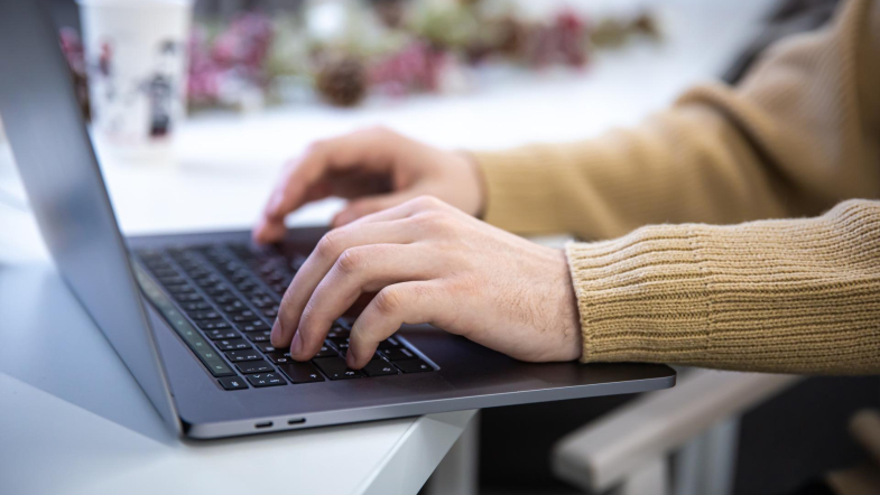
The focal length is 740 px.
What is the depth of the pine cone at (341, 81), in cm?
123.3
